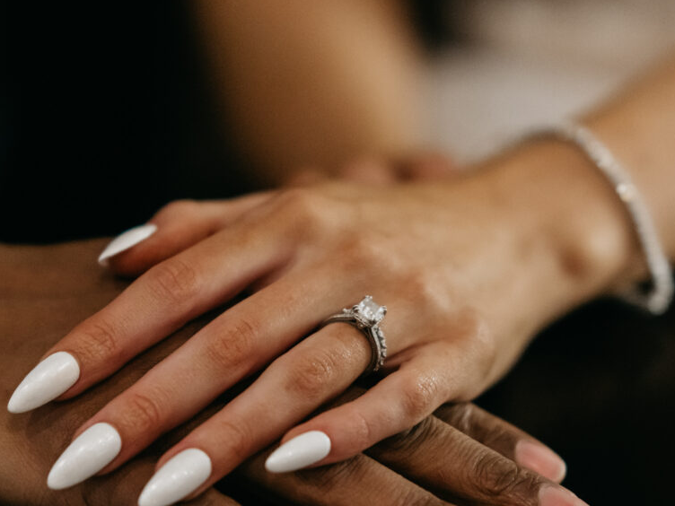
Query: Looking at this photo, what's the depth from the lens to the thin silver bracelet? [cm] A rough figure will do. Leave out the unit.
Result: 37
